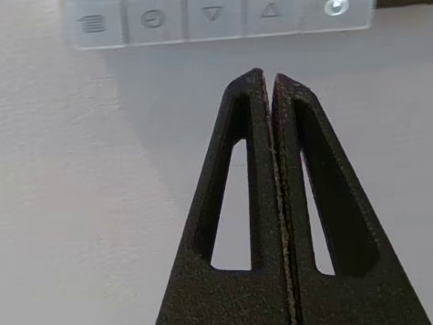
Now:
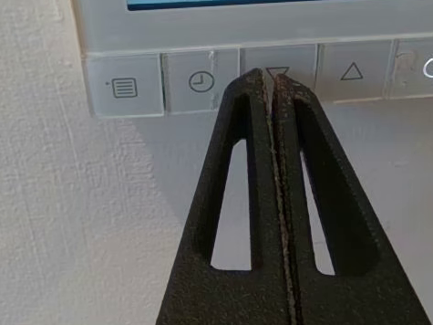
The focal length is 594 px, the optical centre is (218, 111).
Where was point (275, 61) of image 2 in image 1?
[211, 3]
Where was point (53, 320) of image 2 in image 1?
[40, 238]
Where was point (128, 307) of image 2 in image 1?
[103, 225]
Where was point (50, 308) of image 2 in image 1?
[38, 226]
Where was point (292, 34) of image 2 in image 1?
out of view
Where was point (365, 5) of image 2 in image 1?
out of view
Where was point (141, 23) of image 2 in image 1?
out of view
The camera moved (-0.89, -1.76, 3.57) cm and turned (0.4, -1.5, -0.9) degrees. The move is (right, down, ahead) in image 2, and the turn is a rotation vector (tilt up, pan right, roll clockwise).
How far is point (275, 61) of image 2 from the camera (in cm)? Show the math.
Match in image 1: (211, 3)
Lens distortion: small
Corrected for the turn = (211, 3) rotated by (-0.4, 1.5, 0.9) degrees = (228, 7)
Disparity in y = 7 - 61 = -54 px
Pixels from centre = 7 - 111 = -104 px
Depth = (focal length × move down - pixels from centre × move ahead) / disparity = (594 × (-1.76) - (-104) × 3.57) / (-54) = (-1045.44 - (-371.28)) / (-54) = -674.16 / (-54) = 12.5 cm
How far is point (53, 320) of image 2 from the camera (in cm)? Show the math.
Match in image 1: (40, 238)
Lens distortion: small
Corrected for the turn = (40, 238) rotated by (-0.4, 1.5, 0.9) degrees = (55, 239)
Disparity in y = 239 - 320 = -81 px
Pixels from centre = 239 - 111 = 128 px
Depth = (focal length × move down - pixels from centre × move ahead) / disparity = (594 × (-1.76) - 128 × 3.57) / (-81) = (-1045.44 - 456.96) / (-81) = -1502.4 / (-81) = 18.5 cm
